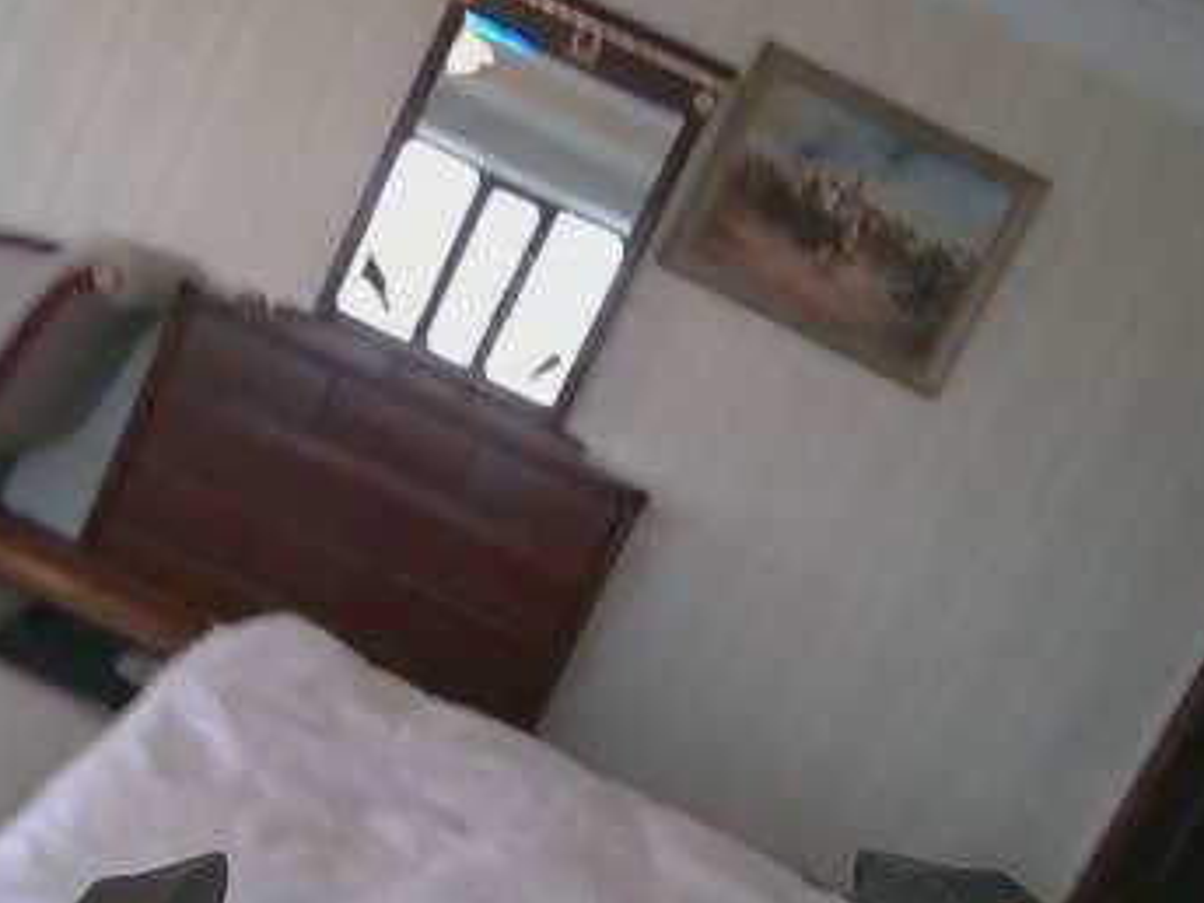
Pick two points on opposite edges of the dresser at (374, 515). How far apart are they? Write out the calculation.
True span: about 112.3 cm
Edge pixels: (137, 411), (588, 610)
Span in the image = sqrt((588 - 137)^2 + (610 - 411)^2) = 493 px
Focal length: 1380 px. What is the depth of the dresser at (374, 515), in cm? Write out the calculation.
Depth = focal length * true span / span in the image = 1380 * 112.3 / 493 = 314.3 cm
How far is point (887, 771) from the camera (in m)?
3.669
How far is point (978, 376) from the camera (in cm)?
351.0
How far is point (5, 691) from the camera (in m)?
1.592
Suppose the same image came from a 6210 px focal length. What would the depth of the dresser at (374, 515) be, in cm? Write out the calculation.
Depth = focal length * true span / span in the image = 6210 * 112.3 / 493 = 1414.6 cm
